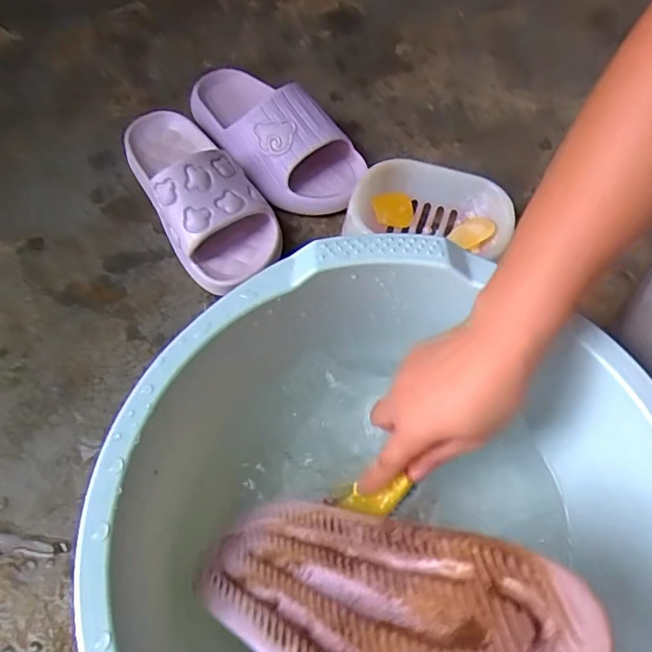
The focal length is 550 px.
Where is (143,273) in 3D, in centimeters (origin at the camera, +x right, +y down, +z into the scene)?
(-18.7, -5.4, 56.6)

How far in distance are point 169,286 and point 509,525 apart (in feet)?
1.24

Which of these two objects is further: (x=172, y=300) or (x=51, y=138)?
(x=51, y=138)

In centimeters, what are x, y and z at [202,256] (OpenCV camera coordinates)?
(-12.1, -6.8, 54.4)

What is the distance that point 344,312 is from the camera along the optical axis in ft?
1.37

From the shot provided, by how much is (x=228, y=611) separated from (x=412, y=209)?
400mm

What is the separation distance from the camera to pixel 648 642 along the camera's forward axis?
1.029 ft

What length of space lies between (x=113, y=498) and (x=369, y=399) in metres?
0.21

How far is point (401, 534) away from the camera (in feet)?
1.07

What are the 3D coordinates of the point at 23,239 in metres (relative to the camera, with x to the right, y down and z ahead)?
(-0.318, -0.091, 0.584)

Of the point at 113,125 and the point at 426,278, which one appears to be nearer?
the point at 426,278

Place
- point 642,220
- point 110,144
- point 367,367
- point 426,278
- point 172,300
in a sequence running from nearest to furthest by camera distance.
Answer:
point 642,220 → point 426,278 → point 367,367 → point 172,300 → point 110,144

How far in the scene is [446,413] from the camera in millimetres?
348

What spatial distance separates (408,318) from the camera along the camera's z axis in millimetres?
432

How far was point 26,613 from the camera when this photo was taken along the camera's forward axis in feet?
1.38

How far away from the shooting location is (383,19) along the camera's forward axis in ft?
2.47

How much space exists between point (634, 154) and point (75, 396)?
1.546ft

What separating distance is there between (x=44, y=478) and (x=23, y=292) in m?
0.20

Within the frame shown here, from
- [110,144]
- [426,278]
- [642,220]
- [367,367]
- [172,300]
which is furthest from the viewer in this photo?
[110,144]

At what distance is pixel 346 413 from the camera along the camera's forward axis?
1.477 feet

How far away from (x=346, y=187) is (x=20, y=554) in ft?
1.49

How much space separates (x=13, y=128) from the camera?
0.69 meters
